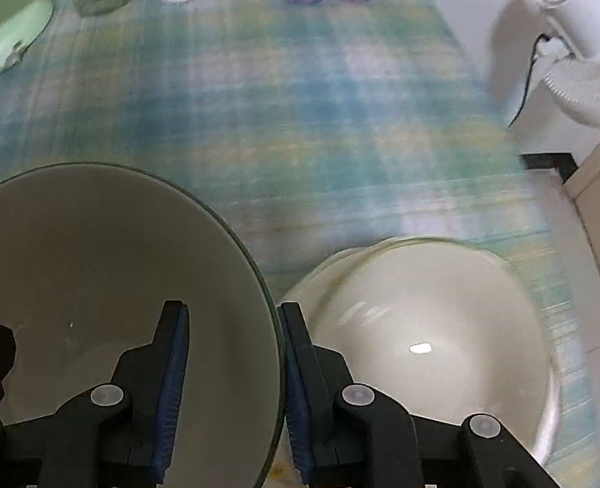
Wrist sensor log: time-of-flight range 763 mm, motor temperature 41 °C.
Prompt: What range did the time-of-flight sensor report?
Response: 763 mm

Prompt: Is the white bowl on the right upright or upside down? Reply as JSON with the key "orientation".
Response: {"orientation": "upright"}

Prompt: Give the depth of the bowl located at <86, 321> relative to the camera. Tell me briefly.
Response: Depth: 14.8 centimeters.

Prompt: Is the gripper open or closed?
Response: The gripper is open, with a clear gap between its two fingers.

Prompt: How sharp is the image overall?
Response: The image is somewhat soft and grainy, with the background looking blurry.

